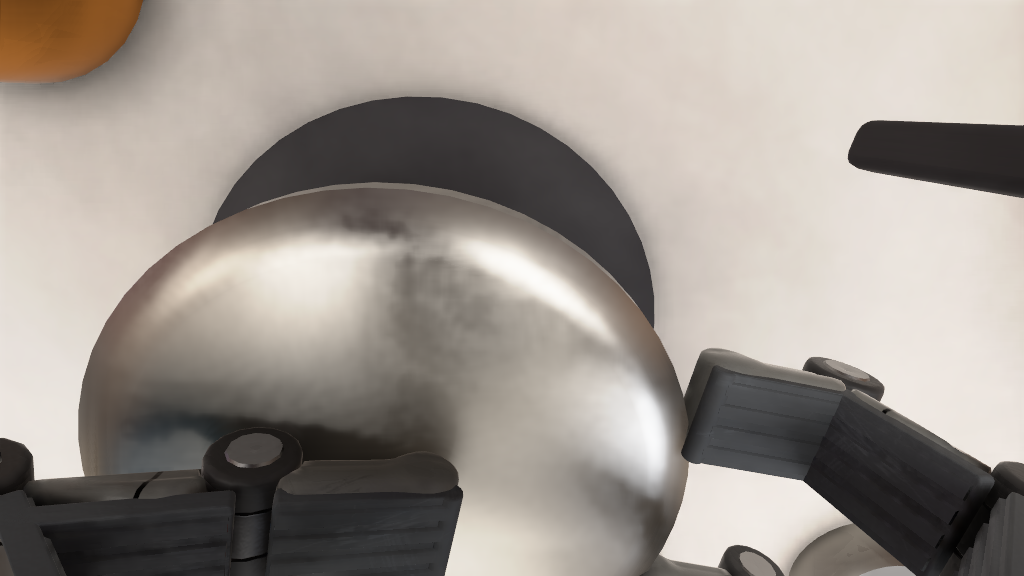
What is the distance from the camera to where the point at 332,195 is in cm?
8.0

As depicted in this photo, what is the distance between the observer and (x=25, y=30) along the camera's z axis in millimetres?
113

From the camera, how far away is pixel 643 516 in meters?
0.102

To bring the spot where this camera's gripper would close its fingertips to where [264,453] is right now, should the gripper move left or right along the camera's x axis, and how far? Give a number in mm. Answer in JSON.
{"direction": "left", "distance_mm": 38}

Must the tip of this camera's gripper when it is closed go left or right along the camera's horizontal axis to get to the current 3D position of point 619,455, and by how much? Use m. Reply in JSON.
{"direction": "right", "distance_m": 0.023}

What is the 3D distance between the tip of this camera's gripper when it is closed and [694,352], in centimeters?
7.8

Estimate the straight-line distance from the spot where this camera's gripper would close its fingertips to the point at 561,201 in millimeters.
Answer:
59

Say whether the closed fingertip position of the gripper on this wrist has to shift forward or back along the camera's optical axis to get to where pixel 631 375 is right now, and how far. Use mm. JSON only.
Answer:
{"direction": "back", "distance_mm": 53}

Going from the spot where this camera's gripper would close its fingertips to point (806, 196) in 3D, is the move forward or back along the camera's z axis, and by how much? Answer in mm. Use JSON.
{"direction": "forward", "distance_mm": 19}

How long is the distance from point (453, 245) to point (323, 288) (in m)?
0.023

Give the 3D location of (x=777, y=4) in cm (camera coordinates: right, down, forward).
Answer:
(7.6, -8.1, 14.3)

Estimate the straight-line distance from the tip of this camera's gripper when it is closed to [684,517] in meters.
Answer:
0.117

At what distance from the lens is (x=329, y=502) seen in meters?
0.078

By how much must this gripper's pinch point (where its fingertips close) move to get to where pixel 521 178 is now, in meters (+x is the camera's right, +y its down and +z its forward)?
(0.005, -0.062, 0.004)

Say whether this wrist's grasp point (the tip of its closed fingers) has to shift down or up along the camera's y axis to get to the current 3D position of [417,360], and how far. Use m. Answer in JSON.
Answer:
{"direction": "up", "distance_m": 0.017}

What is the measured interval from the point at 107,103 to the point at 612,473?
169mm

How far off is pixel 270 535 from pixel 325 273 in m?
0.041

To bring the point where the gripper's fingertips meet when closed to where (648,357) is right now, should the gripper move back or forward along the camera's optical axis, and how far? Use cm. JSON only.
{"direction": "back", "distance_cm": 5.3}

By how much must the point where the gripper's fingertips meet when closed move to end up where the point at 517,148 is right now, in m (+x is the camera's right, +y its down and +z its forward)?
(0.004, -0.070, 0.001)

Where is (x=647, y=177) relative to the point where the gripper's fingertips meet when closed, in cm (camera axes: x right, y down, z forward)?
(4.5, -6.5, 1.4)
